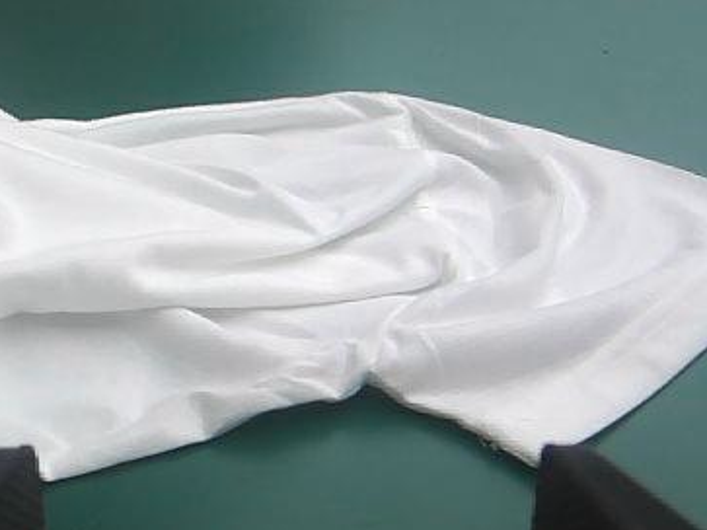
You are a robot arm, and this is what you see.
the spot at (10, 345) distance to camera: 326 millimetres
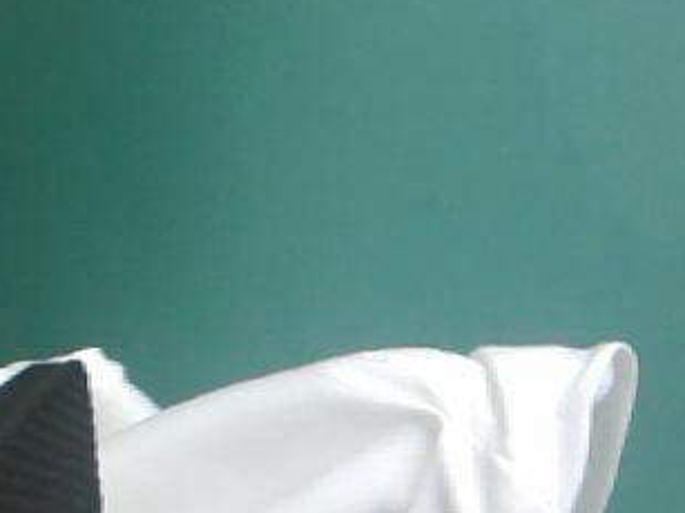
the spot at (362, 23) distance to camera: 347 millimetres
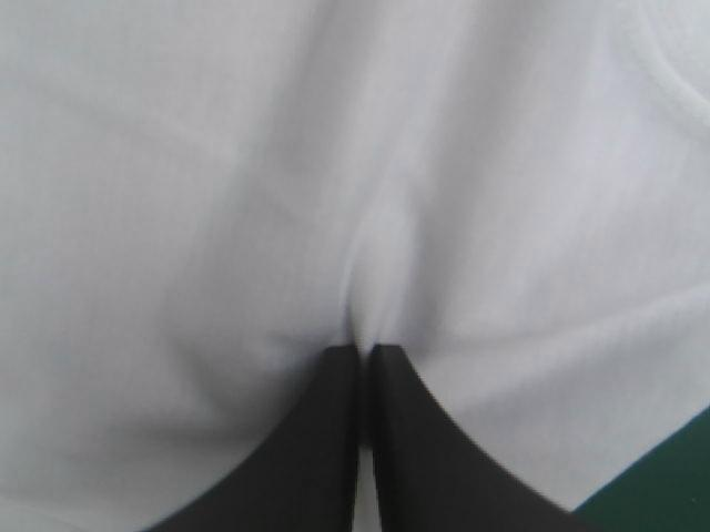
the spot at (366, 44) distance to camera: 87 millimetres
